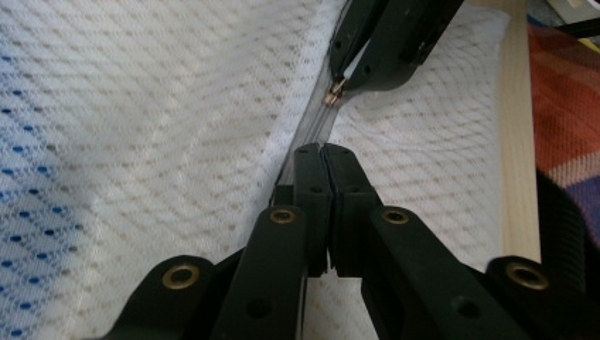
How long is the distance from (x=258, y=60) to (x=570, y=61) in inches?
6.64

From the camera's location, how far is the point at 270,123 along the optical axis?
0.119 meters

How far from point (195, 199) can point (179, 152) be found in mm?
19

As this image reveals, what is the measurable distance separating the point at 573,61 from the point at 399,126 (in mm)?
118

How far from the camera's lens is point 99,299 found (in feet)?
0.306

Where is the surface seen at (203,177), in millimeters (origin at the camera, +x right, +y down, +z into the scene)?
(-35, 3, 109)

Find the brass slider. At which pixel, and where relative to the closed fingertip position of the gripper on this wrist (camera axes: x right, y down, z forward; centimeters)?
(333, 91), offset (0.3, -3.3, 1.0)

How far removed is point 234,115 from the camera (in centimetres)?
11.7

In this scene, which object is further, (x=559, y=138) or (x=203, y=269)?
(x=559, y=138)

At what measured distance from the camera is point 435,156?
0.127 meters

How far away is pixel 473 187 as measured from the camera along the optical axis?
0.408 feet

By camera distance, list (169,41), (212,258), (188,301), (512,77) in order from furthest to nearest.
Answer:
(512,77), (169,41), (212,258), (188,301)

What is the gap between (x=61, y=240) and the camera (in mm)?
92

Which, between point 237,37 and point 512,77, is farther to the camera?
point 512,77

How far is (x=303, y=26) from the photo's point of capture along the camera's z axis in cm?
13.2

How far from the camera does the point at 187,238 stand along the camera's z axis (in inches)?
4.03

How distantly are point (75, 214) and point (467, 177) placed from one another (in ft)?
0.470

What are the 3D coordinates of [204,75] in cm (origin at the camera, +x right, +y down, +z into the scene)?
(-3.8, -3.8, 12.3)
